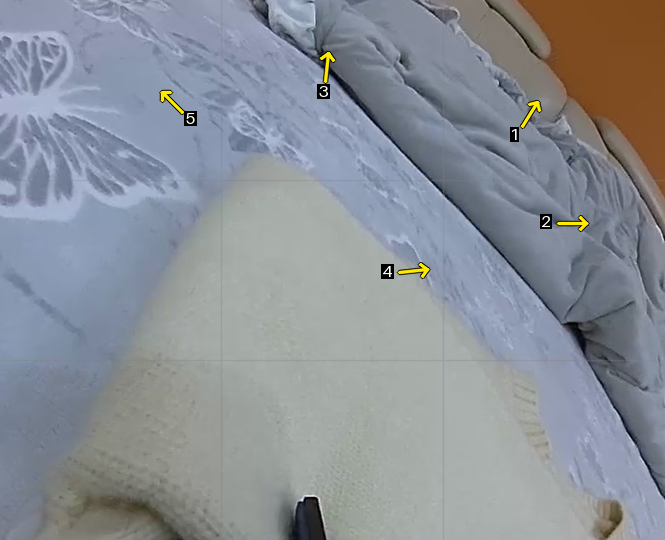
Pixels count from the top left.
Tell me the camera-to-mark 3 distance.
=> 68.5 centimetres
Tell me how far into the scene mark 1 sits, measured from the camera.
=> 142.3 centimetres
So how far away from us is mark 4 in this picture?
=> 38.5 centimetres
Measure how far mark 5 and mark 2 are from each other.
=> 118.2 centimetres
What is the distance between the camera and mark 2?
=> 119.8 centimetres
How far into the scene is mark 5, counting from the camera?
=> 25.3 centimetres
